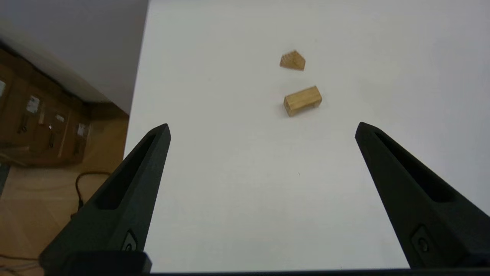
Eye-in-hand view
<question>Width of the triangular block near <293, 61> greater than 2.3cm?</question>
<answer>Yes.</answer>
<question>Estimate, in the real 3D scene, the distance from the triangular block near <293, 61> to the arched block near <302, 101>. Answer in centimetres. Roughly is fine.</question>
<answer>9cm.</answer>
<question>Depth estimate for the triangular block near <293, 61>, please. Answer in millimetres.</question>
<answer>473mm.</answer>
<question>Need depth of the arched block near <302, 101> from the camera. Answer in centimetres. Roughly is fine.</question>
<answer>43cm.</answer>
